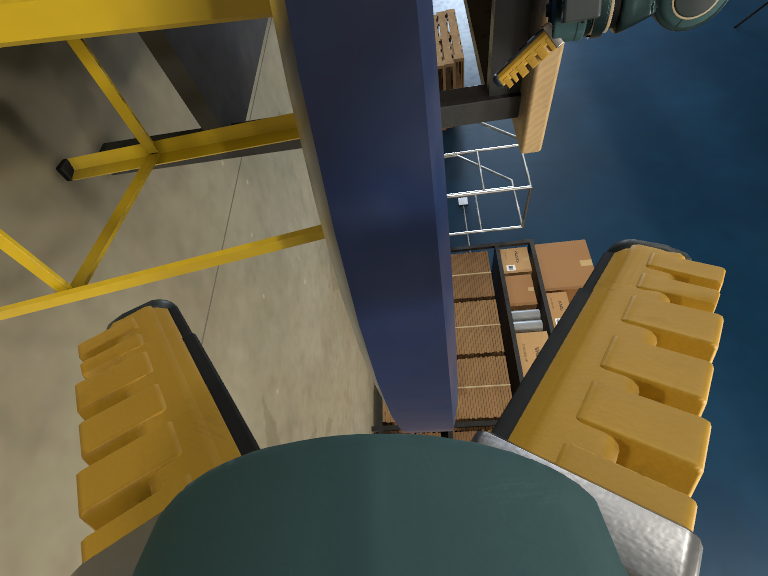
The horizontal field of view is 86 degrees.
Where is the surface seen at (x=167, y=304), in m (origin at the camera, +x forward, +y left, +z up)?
(0.112, 0.059, -0.005)

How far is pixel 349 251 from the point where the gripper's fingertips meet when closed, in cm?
3.8

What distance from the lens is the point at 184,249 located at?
45.28 inches

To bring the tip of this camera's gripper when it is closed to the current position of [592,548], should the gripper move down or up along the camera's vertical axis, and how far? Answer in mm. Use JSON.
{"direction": "down", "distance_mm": 19}

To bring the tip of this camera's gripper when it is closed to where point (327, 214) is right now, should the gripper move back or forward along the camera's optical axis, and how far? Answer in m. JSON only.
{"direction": "forward", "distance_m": 0.025}

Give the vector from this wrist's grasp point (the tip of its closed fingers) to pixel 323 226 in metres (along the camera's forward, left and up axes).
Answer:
(0.041, 0.024, 0.032)

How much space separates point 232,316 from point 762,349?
497.2 cm

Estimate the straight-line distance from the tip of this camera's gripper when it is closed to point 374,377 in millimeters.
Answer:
93

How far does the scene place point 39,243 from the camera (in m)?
0.73

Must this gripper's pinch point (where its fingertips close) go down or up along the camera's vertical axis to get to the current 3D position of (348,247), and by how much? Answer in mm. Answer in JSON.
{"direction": "up", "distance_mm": 22}

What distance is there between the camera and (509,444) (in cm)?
5.8

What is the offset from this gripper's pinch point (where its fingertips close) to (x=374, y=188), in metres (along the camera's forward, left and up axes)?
(0.015, 0.004, 0.040)

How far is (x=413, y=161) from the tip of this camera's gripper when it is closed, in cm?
4.9

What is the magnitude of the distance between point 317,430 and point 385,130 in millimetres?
2198

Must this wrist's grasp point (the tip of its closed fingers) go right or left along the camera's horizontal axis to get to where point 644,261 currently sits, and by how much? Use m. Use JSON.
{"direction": "right", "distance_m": 0.058}

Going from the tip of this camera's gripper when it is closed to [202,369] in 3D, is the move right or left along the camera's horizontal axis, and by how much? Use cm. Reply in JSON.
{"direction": "left", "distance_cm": 4.0}

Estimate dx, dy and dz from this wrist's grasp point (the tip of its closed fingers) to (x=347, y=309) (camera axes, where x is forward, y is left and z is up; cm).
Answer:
(6.8, 1.8, -0.2)

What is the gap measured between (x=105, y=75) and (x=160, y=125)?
0.51 meters

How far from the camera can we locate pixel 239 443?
0.07 m

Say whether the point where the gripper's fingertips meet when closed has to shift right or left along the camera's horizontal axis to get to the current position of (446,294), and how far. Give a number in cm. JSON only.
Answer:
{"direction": "right", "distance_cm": 2.4}
